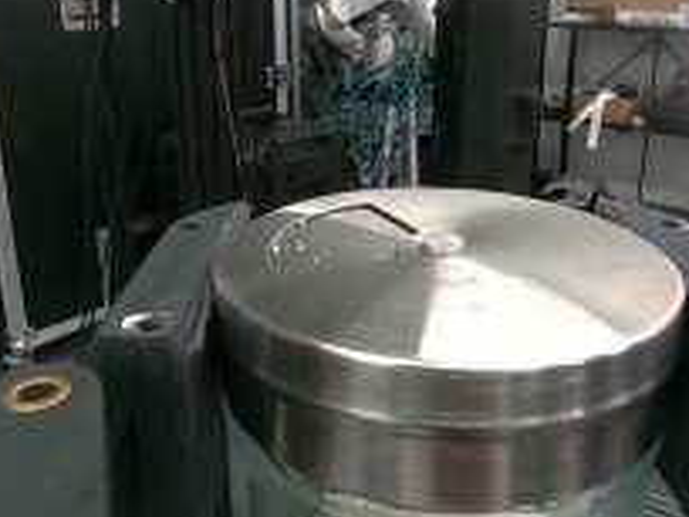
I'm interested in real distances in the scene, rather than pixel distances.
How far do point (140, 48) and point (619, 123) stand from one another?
68.81 inches

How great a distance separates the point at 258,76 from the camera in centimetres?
228.0

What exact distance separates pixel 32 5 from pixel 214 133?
748 millimetres

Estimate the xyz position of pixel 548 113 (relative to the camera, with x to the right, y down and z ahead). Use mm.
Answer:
(830, -591, 2941)

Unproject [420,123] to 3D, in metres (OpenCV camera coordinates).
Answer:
(0.236, -0.420, 2.256)

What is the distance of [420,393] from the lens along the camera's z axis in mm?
65

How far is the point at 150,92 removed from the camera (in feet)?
6.34

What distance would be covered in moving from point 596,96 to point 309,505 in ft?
9.71

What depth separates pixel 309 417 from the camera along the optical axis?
70mm

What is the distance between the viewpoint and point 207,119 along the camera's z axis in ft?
3.99

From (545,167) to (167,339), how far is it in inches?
126.98

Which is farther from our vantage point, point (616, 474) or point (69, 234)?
point (69, 234)

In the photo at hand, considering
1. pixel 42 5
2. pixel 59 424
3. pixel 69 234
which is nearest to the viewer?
pixel 59 424

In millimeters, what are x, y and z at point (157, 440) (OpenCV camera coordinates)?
(-18, 18, 73)

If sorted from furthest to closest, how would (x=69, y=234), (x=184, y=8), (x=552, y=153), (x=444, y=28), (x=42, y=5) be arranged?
1. (x=552, y=153)
2. (x=444, y=28)
3. (x=69, y=234)
4. (x=42, y=5)
5. (x=184, y=8)

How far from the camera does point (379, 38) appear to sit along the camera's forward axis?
2.26 meters

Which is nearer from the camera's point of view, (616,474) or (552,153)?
(616,474)

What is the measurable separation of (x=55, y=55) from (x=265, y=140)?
0.54 meters

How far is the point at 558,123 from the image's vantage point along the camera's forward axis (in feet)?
9.79

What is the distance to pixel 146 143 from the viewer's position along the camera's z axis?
6.441ft

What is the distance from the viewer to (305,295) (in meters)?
0.08

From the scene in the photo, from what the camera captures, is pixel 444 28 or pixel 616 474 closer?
pixel 616 474
